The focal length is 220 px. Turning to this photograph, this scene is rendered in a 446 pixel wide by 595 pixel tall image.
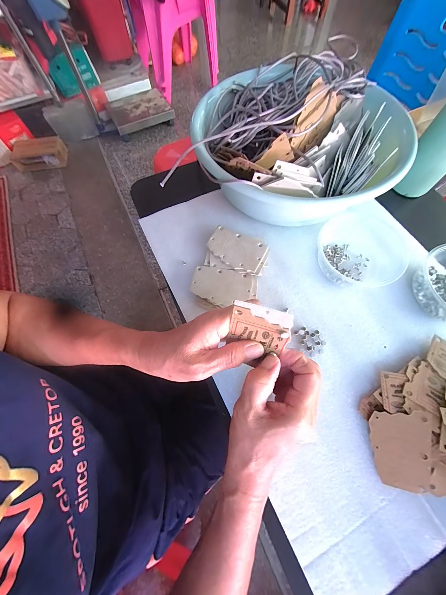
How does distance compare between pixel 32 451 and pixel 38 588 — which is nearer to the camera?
pixel 38 588

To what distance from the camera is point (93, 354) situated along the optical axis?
0.254 meters

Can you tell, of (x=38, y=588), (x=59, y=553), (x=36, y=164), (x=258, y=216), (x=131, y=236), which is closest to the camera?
(x=38, y=588)

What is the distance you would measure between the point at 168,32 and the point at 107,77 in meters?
0.531

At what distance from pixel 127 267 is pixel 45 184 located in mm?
954

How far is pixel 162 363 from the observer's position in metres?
0.213

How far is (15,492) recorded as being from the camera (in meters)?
0.162

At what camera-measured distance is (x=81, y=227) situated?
1306 millimetres

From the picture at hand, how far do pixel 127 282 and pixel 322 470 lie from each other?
115.0 centimetres

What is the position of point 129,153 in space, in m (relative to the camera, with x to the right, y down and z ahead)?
(-0.655, -1.007, 1.566)

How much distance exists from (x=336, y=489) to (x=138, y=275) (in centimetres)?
114.8

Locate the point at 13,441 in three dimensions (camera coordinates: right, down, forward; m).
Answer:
(-0.161, 0.111, 0.172)

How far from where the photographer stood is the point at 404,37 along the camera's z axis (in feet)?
2.304

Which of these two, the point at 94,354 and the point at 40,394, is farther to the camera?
the point at 94,354

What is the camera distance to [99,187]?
4.663 feet

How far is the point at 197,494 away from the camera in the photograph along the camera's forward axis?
1.200 ft

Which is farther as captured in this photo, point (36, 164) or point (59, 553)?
point (36, 164)

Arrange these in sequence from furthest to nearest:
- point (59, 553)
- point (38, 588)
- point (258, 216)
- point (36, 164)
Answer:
1. point (36, 164)
2. point (258, 216)
3. point (59, 553)
4. point (38, 588)

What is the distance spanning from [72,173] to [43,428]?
6.003 feet

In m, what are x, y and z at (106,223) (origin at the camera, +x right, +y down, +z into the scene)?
(-0.673, -0.426, 1.287)

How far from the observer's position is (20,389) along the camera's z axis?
0.188 meters

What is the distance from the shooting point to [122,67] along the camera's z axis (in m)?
1.570

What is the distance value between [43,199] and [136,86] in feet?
3.445
